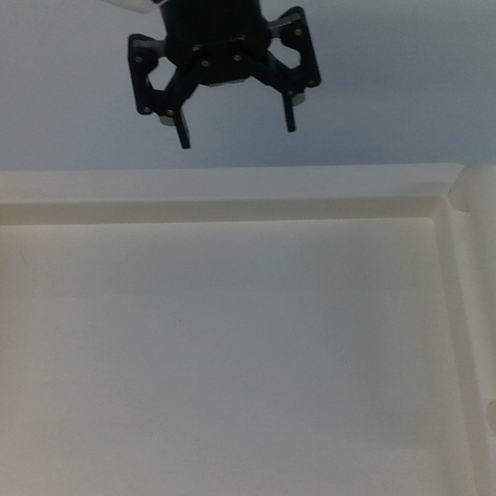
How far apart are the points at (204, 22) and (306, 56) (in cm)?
9.4
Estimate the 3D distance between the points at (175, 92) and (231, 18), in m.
0.09
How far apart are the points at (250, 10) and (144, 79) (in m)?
0.10
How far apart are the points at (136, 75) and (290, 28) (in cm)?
12.4
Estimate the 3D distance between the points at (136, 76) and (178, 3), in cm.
8.1
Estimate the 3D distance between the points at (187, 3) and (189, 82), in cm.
7.8
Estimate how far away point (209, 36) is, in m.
0.52
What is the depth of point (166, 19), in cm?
52.7
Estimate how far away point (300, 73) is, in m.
0.59
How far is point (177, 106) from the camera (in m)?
0.59
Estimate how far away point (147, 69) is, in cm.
55.9
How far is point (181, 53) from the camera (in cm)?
55.3
